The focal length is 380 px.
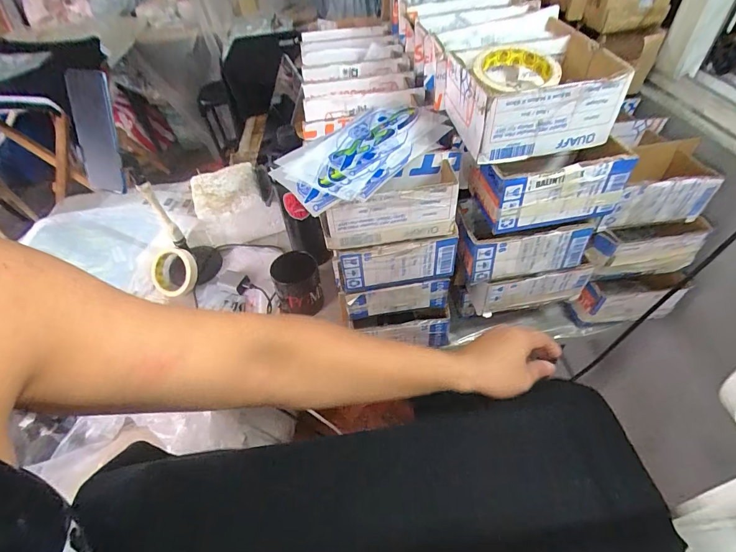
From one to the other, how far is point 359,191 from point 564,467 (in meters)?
0.346

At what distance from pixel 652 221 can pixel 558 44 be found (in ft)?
0.923

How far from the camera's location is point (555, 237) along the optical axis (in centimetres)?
47.4

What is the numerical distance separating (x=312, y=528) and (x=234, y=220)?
24.04 inches

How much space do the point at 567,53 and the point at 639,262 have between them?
1.030ft

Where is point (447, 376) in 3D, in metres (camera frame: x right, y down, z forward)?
(0.084, 0.106, 0.407)

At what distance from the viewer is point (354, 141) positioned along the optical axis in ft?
1.516

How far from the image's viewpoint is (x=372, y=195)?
399 mm

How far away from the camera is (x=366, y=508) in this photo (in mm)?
398

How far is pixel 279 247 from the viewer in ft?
2.846

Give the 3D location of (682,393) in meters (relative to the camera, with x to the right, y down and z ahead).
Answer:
(0.530, 0.198, 0.648)

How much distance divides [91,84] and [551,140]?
1.983 ft

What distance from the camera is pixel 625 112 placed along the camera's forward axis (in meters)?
0.668

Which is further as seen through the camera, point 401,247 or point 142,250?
point 142,250

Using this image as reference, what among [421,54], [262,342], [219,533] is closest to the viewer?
[262,342]

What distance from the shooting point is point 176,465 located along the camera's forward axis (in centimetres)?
43.2

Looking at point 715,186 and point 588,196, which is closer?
point 588,196

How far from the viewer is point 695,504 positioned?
0.366 m

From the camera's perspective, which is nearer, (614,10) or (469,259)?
(469,259)

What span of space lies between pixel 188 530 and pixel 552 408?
39.8 centimetres

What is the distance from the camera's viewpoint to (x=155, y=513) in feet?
1.295

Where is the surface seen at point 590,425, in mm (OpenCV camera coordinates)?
(235, 158, 405)

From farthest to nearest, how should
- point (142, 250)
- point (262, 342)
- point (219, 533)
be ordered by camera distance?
1. point (142, 250)
2. point (219, 533)
3. point (262, 342)
